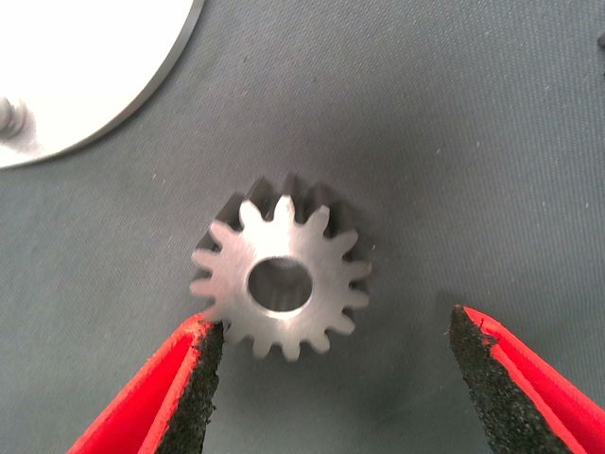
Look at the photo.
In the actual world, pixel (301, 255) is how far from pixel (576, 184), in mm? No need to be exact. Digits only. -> 79
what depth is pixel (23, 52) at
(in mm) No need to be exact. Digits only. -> 85
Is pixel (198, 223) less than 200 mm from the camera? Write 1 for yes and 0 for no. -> 1
